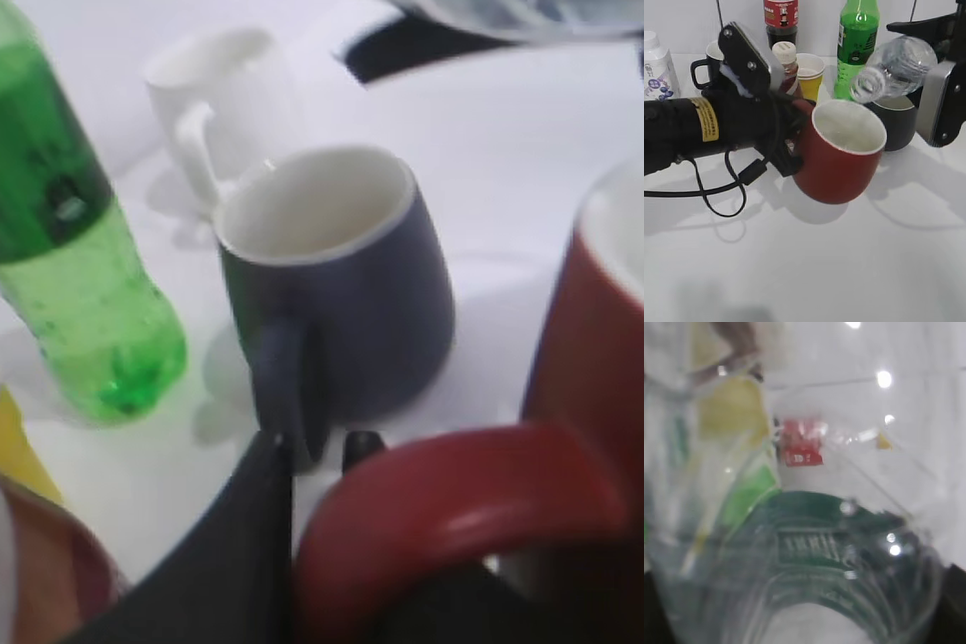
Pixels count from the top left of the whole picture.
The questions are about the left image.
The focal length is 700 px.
1. The handle near x=457, y=503 is how far from the point at x=243, y=242?
It comes to 213 mm.
2. Find the distance between the point at x=197, y=538 and the white mug near x=222, y=95.
Best guess: 333 mm.
3. Next, the distance between the point at x=59, y=586 and the point at x=50, y=629.
Looks like 9 mm.
4. Q: distance between the point at x=484, y=509 and the point at x=276, y=397?
They're about 159 mm apart.
5. Say the depth of the point at x=197, y=538.
The point at x=197, y=538 sits about 84 mm away.
